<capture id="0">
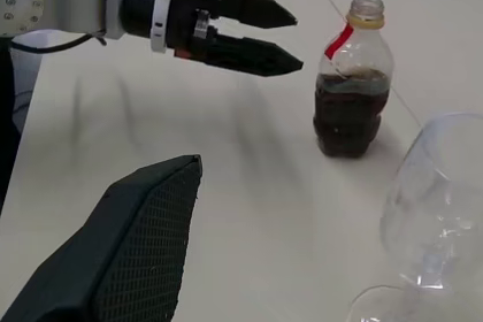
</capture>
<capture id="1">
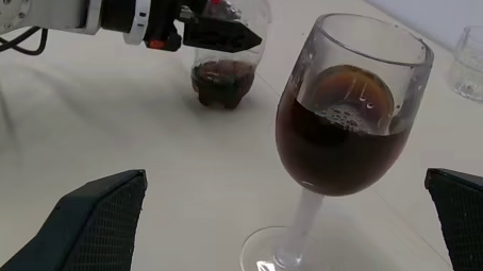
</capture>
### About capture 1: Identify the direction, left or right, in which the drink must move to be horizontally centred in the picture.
Left.

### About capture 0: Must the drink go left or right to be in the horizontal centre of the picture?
Left.

